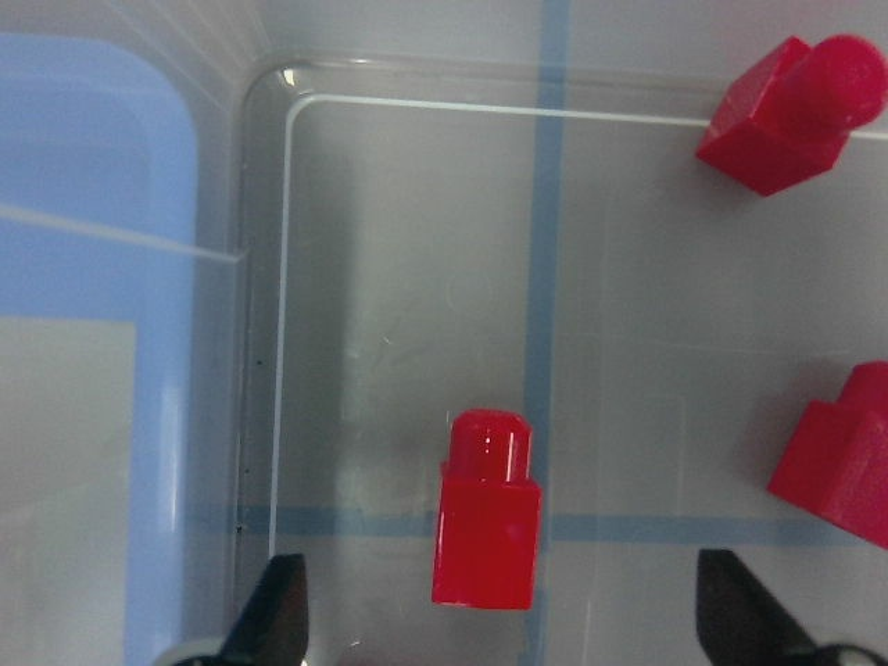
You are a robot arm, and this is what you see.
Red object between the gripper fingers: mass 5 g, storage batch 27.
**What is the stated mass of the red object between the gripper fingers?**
The stated mass of the red object is 5 g.

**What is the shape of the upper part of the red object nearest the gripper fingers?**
Roughly cylindrical

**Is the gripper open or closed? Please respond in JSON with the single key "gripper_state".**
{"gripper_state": "open"}

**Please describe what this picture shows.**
The picture shows a view from above of red objects in a clear plastic container marked by crossing blue strips, with dark gripper fingers visible at the bottom edge.

